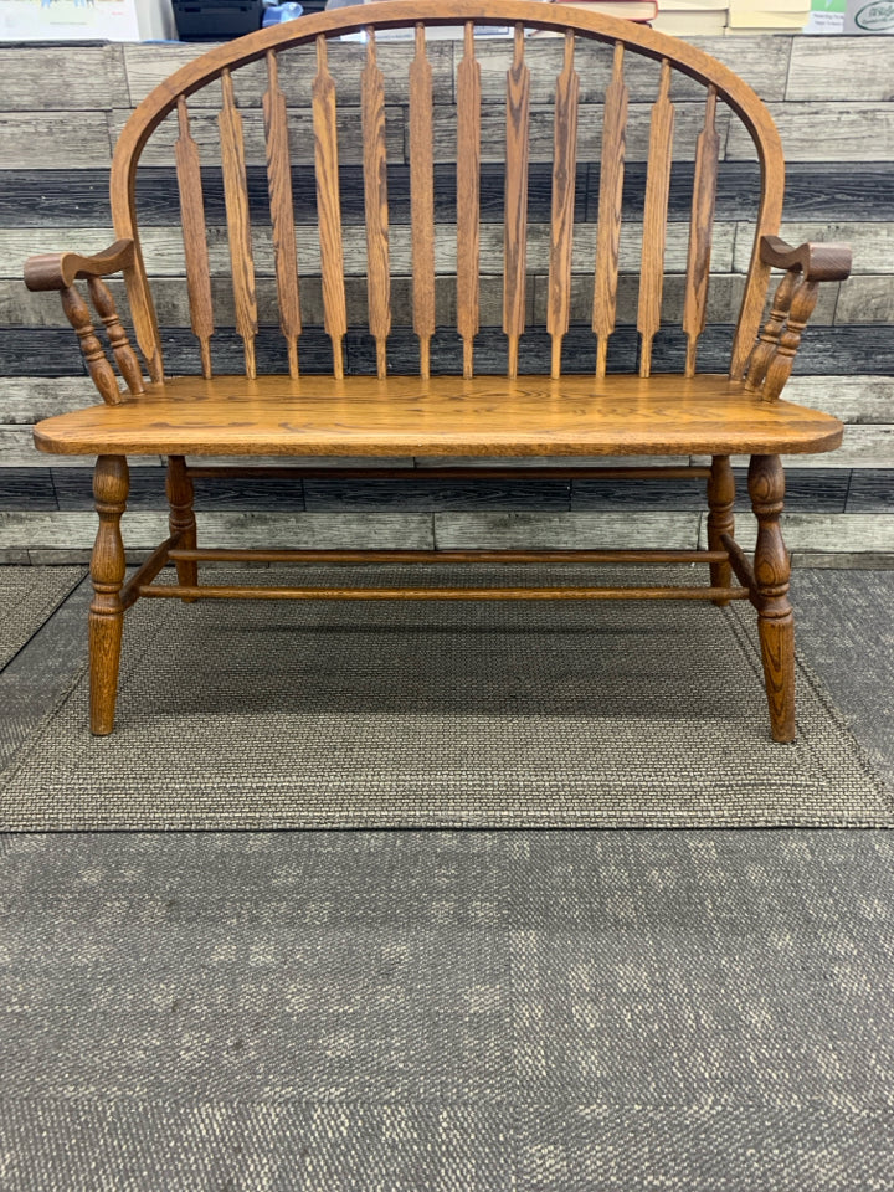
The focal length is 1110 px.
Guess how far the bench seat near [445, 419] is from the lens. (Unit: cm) Approximately 157.3 cm
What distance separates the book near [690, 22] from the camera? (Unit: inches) Approximately 73.6 in
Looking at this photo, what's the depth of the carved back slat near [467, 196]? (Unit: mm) Approximately 1797 mm
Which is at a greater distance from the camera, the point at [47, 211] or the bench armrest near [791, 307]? The point at [47, 211]
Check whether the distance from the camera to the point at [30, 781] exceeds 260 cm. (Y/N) N
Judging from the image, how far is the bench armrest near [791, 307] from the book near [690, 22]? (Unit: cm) Approximately 65.4 cm
